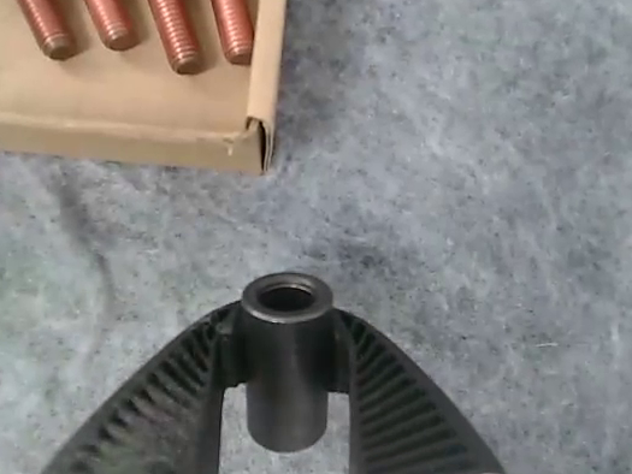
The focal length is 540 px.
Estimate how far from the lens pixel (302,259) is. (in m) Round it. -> 0.15 m
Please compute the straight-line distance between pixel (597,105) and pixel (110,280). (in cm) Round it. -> 16 cm
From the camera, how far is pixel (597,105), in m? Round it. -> 0.17 m
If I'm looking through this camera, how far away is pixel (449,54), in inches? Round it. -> 7 in
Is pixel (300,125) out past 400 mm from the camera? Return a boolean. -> false
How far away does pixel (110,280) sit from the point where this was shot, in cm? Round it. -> 15 cm
